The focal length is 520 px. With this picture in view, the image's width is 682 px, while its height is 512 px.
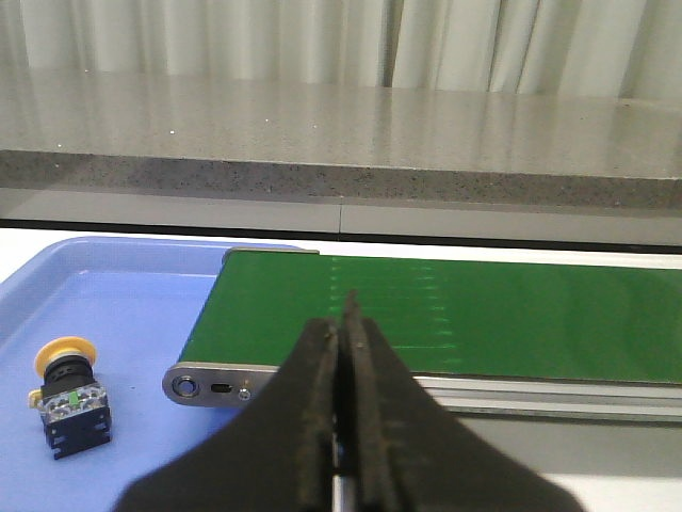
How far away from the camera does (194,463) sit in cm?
6.4

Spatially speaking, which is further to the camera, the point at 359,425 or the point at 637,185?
the point at 637,185

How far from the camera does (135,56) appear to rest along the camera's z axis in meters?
1.124

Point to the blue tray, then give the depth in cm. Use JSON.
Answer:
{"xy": [129, 309], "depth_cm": 46.7}

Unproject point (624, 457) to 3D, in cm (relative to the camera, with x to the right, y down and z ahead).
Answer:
(18.3, 14.5, 34.1)

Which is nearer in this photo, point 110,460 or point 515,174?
point 110,460

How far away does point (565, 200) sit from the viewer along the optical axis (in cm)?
60.2

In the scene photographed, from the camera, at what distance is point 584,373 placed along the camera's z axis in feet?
1.014

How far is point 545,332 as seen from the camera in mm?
346

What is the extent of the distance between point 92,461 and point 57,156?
380 millimetres

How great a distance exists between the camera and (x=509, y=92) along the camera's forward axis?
3.778 feet

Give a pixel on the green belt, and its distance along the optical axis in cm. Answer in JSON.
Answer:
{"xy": [448, 320], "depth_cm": 35.6}

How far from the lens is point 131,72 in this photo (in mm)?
1143

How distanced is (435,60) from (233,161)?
2.340ft

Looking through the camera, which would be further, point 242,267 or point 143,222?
point 143,222

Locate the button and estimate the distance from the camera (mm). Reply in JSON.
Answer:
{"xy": [67, 397], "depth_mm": 325}

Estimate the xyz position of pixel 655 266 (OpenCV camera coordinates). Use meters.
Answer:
(0.348, 0.037, 0.584)

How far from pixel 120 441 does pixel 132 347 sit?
98 mm

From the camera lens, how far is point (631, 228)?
0.620 metres

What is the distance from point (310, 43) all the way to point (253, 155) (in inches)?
23.97
